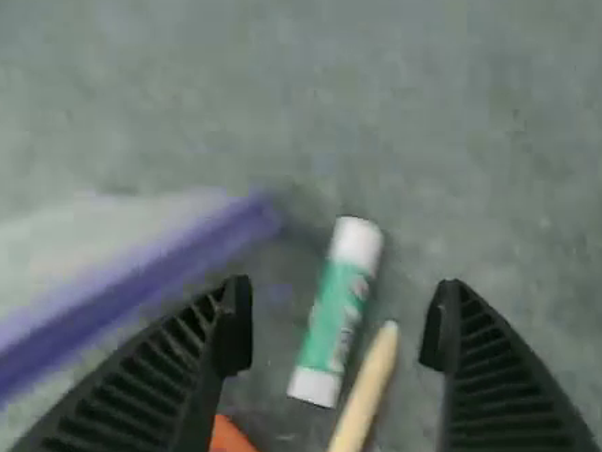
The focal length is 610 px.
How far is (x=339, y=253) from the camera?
0.877 feet

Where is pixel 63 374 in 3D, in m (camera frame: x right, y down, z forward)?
(-0.117, 0.073, 0.310)

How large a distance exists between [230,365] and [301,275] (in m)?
0.167

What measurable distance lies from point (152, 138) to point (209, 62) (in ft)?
0.190

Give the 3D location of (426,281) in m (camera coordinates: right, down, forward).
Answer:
(0.054, 0.024, 0.267)

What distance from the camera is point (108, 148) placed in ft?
1.190

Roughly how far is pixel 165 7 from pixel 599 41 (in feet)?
0.861

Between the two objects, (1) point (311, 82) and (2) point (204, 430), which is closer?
(2) point (204, 430)

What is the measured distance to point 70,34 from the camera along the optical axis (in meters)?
0.421

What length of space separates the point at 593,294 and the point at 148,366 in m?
0.198

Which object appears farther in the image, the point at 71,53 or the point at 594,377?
the point at 71,53

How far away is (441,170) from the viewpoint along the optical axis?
0.285 m

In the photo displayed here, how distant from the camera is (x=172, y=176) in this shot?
338mm

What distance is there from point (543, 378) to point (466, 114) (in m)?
0.213

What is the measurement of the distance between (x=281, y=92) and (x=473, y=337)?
0.816 feet

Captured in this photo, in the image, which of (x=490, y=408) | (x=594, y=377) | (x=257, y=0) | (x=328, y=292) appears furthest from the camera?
(x=257, y=0)

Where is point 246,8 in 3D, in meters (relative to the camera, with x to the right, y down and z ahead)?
(-0.034, -0.134, 0.374)

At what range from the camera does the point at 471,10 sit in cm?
31.7

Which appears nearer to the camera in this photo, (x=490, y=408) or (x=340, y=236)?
(x=490, y=408)

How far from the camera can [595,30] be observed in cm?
28.9

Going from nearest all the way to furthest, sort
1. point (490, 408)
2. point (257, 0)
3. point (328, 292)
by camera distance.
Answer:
point (490, 408), point (328, 292), point (257, 0)

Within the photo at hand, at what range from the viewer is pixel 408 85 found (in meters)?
0.311

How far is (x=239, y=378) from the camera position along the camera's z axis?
0.913 ft
